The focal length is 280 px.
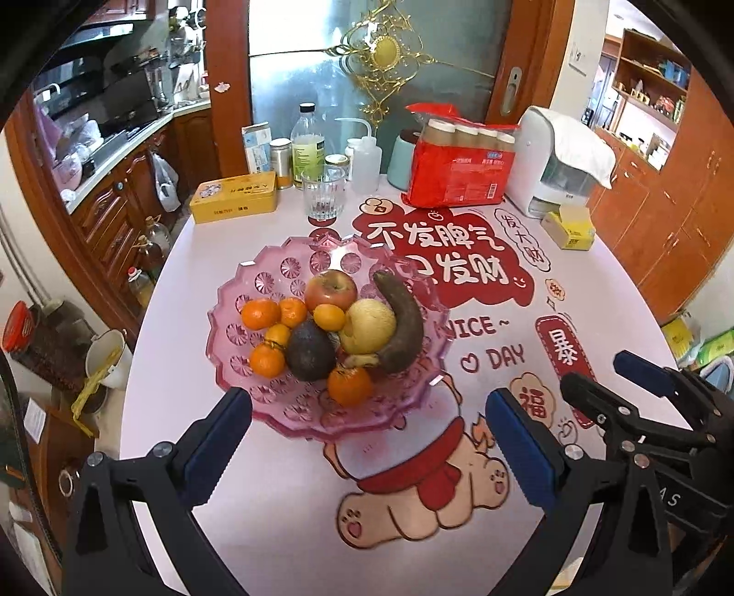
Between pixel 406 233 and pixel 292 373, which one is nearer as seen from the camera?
pixel 292 373

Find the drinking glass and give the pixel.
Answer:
(324,193)

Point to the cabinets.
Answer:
(678, 220)

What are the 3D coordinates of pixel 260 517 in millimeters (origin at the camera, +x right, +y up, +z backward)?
(-111, -219, -225)

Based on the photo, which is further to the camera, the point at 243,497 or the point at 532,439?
the point at 243,497

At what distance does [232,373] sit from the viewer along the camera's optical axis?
26.6cm

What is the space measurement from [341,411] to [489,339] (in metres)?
0.245

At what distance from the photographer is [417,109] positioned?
41.9 centimetres

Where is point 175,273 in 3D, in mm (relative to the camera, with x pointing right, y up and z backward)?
(-333, 66, -413)

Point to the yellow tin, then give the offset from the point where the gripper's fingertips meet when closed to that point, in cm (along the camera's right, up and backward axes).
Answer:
(233, 197), offset (-25.8, 25.8, -35.1)

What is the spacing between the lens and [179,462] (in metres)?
0.061

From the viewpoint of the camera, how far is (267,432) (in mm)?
286

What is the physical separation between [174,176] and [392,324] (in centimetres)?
185.5

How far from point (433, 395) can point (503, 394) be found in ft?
0.803

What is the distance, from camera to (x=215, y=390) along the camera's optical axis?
0.306 metres

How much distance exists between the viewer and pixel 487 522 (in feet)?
0.767

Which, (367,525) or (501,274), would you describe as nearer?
(367,525)

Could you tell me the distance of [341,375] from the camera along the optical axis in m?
0.274

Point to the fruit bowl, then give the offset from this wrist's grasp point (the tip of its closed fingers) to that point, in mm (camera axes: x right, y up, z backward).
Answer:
(238, 293), offset (-159, 57, -200)

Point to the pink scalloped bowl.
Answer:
(275,412)

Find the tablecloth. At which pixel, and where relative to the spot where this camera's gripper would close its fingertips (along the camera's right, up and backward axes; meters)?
[284, 504], offset (-0.085, -0.170, -0.107)

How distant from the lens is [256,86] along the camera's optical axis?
453 millimetres

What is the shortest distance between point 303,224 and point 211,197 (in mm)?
208
